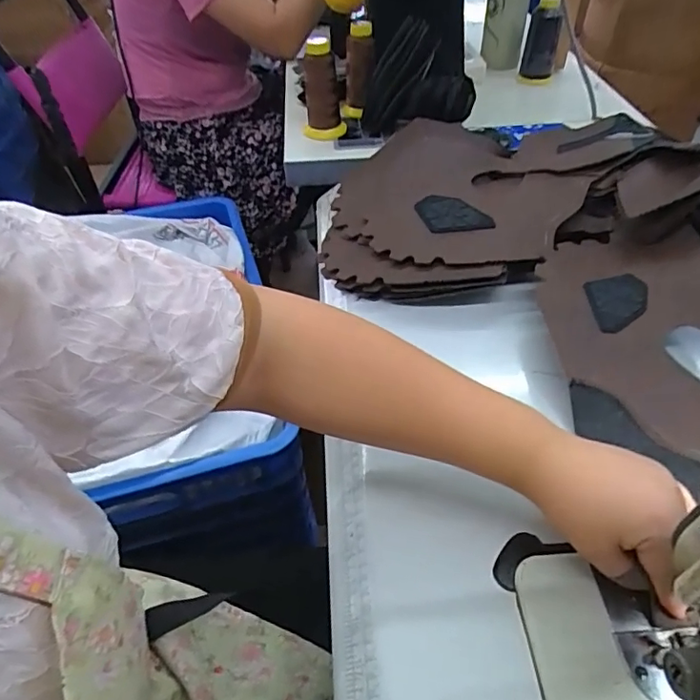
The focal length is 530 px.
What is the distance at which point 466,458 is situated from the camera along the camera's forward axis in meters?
0.34

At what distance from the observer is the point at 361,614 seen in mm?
355

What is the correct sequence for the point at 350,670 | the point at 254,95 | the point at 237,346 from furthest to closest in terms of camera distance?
the point at 254,95
the point at 350,670
the point at 237,346

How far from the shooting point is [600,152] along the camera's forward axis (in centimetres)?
60.4

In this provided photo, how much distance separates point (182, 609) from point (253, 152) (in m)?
0.89

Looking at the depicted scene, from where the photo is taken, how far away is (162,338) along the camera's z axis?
274 millimetres

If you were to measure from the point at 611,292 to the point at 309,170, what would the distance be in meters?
0.41

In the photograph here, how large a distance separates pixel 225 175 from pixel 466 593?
954mm

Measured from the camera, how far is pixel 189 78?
1049mm

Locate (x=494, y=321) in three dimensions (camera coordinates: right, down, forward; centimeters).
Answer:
(14.2, -2.7, 52.2)

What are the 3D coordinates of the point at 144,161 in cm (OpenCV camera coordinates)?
(-43.5, -39.9, 114.6)

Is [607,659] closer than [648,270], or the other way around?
[607,659]

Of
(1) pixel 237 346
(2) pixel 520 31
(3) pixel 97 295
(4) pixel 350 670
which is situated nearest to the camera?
(3) pixel 97 295

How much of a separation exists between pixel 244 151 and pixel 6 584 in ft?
3.25

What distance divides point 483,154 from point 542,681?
1.690ft

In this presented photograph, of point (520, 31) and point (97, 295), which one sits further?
point (520, 31)

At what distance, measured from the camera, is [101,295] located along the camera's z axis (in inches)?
10.09

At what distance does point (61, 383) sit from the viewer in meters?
0.24

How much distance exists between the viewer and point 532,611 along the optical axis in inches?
13.47

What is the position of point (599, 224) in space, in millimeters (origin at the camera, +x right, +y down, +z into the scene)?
(270, -136, 578)

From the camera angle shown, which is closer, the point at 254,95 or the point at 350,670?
the point at 350,670

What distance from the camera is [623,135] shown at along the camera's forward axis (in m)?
0.62
